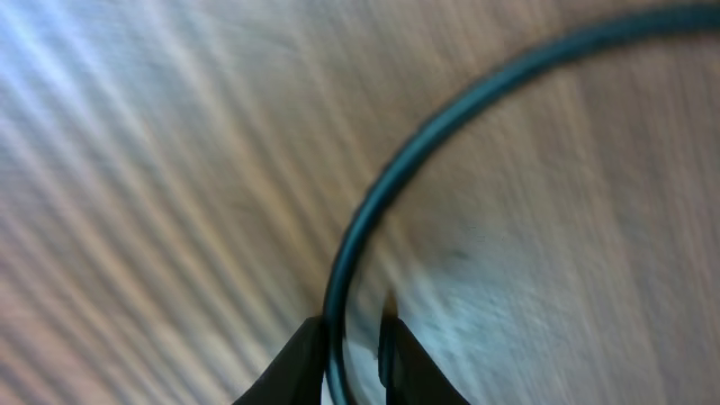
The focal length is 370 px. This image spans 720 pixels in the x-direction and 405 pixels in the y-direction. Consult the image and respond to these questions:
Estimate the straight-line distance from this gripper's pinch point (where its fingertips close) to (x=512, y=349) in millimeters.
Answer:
43

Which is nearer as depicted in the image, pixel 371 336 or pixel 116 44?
pixel 116 44

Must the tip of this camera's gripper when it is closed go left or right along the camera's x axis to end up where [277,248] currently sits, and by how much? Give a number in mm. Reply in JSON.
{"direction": "left", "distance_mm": 19}

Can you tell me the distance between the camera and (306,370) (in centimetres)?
6.8

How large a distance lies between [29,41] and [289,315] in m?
0.082

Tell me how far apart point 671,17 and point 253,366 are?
0.127 meters

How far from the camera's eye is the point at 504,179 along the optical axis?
85 mm

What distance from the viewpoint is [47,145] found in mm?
81

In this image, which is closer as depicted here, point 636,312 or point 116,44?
point 116,44

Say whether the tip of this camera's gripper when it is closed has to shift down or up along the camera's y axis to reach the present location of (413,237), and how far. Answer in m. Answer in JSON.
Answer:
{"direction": "up", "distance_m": 0.026}

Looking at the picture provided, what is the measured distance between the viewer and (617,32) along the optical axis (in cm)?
7.7

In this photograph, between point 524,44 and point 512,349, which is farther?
point 512,349

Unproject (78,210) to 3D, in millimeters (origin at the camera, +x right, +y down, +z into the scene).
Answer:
(-65, 2, 85)

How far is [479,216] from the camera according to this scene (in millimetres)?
87

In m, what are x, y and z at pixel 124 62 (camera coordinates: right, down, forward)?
(-0.049, -0.029, 0.076)

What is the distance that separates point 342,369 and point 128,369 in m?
0.058

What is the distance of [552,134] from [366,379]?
0.079 metres

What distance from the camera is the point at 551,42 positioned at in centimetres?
7.7

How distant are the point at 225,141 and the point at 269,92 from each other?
0.015m

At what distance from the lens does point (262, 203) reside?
0.085m

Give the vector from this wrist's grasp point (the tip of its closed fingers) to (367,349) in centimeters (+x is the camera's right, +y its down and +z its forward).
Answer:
(0.3, 0.4, 0.2)

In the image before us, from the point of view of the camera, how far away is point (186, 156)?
8.2 cm

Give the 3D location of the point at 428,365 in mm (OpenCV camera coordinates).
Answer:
(13, 30, 68)

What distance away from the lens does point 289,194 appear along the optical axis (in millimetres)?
85

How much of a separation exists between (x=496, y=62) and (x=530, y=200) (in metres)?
0.033
